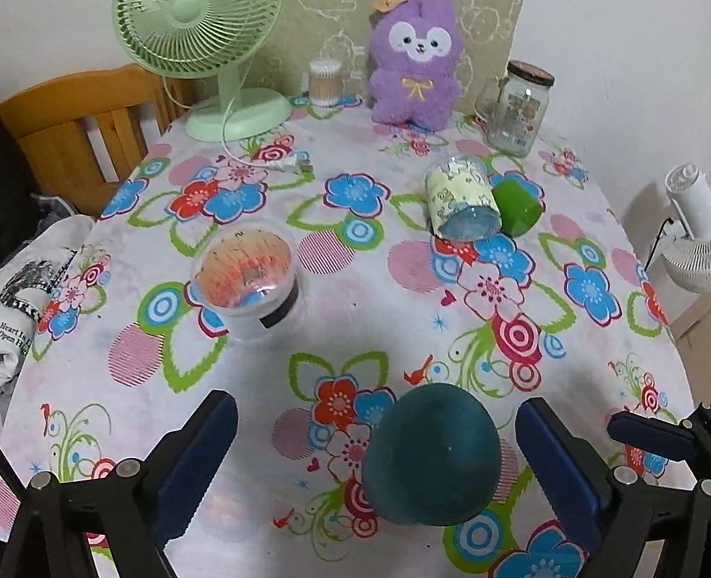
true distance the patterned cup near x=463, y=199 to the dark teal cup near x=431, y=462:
24.8 cm
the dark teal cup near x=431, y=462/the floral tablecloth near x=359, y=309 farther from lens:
the floral tablecloth
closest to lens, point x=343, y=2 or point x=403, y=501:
point x=403, y=501
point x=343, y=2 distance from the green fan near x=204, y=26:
25.5 cm
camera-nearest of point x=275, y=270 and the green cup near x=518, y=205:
point x=275, y=270
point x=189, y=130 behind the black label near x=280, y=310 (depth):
23.0 cm
